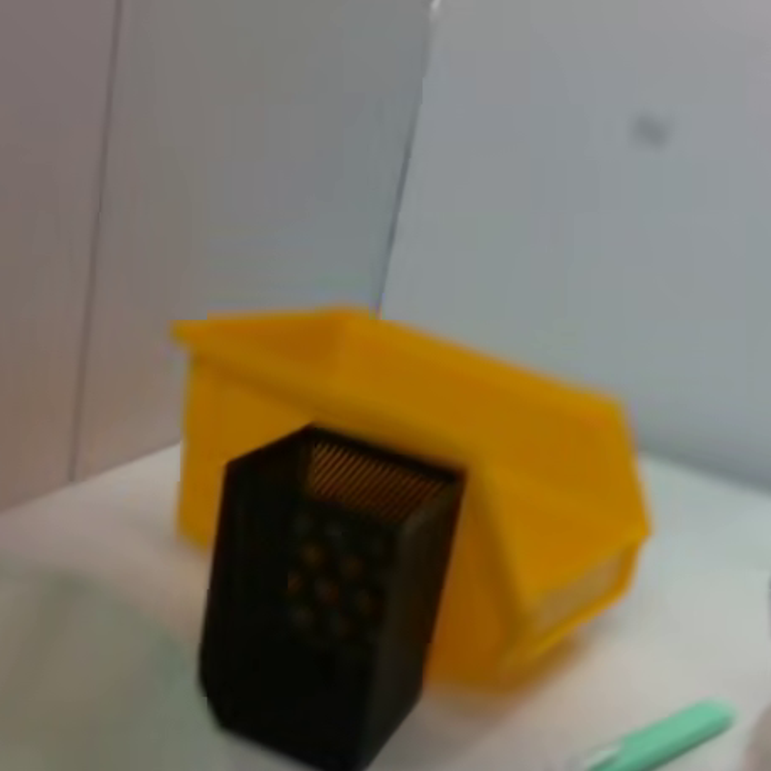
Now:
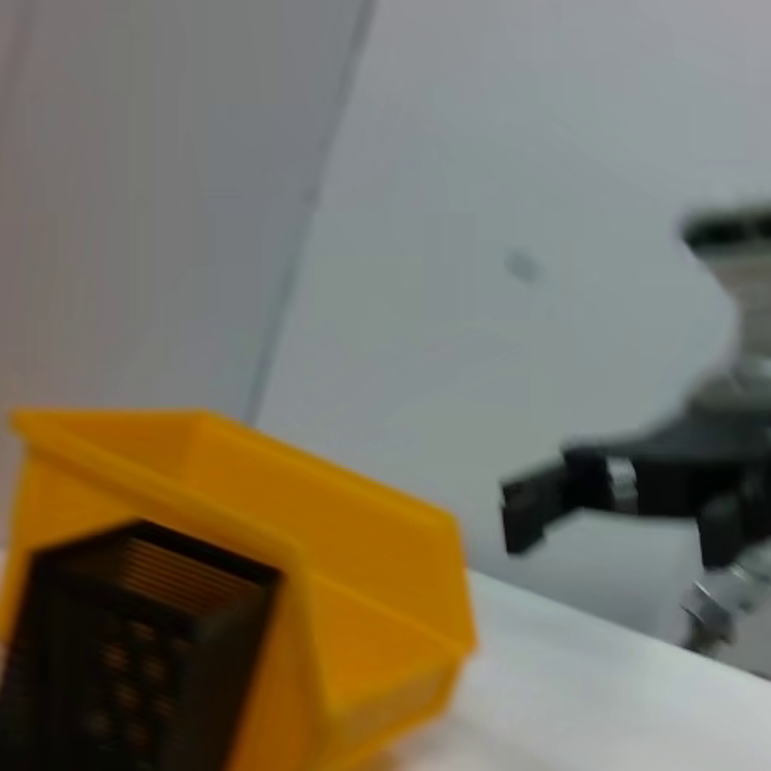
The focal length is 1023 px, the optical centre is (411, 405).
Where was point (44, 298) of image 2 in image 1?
[187, 205]
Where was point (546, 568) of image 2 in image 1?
[698, 441]
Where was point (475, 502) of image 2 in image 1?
[621, 379]
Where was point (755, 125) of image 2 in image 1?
out of view
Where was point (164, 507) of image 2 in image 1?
[335, 409]
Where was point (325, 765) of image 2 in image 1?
[518, 653]
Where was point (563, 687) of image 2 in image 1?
[732, 562]
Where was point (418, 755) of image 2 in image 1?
[598, 636]
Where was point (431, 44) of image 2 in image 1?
out of view
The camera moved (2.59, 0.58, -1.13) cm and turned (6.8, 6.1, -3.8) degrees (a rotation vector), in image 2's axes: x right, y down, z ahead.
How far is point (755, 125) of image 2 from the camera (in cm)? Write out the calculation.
In image 1: out of view, so can't triangulate
Depth ≈ 81.9 cm
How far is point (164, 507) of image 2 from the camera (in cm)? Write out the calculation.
In image 1: (335, 409)
Lens distortion: small
Corrected for the turn = (335, 409) rotated by (-6.8, -6.1, 3.8) degrees = (219, 523)
Disparity in x = 219 - 164 = 55 px
Pixels from centre = 219 - 411 = -192 px
Depth = (focal length * move right - pixels from centre * move ahead) / disparity = (1023 * 2.59 - (-192) * (-1.13)) / 55 = (2649.57 - 216.96) / 55 = 2432.61 / 55 = 44.2 cm
